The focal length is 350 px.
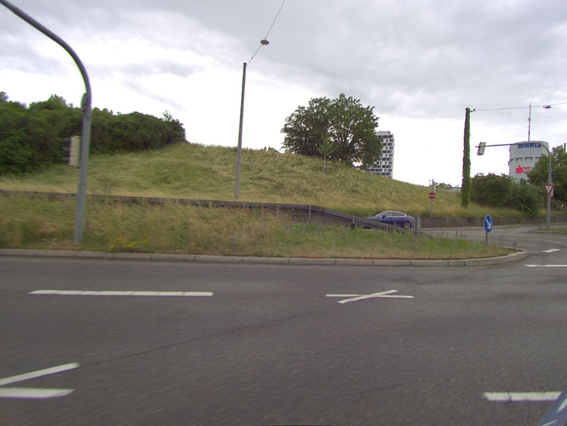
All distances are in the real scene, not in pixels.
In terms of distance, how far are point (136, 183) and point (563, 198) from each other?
59537 mm

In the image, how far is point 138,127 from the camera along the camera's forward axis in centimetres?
3760

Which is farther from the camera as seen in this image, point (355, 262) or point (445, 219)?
point (445, 219)

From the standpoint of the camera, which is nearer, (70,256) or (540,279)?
(540,279)

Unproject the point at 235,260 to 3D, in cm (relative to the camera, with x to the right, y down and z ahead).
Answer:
(-123, 119, 923)

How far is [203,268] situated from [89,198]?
6268 millimetres

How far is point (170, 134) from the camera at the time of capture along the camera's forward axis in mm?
41524

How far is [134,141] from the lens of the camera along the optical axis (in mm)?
36113

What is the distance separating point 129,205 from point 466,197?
3285cm

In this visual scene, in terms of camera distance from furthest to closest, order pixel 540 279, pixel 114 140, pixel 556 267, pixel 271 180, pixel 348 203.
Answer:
1. pixel 114 140
2. pixel 271 180
3. pixel 348 203
4. pixel 556 267
5. pixel 540 279

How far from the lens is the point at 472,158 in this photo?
35250 mm

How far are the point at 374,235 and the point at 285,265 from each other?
4.70 meters

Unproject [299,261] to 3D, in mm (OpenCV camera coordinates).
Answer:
(438, 1221, 9189)

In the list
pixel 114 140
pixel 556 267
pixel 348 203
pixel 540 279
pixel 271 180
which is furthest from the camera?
pixel 114 140

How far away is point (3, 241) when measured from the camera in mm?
9904

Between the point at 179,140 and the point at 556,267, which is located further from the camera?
the point at 179,140

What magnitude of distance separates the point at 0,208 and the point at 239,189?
1651 cm

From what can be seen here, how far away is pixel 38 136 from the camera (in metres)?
30.6

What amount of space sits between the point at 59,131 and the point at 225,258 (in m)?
31.5

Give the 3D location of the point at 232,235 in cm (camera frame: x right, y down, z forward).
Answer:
(-145, 62, 1013)

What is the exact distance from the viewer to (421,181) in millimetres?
43392

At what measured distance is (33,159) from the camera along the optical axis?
30.6m

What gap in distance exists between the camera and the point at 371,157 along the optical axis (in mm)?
45325
